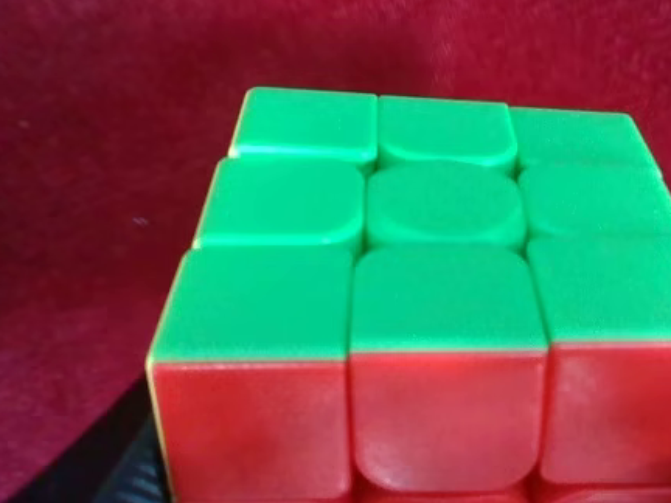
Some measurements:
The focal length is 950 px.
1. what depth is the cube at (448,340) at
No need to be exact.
Depth: 3 in.
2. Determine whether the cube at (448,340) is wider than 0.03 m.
nope
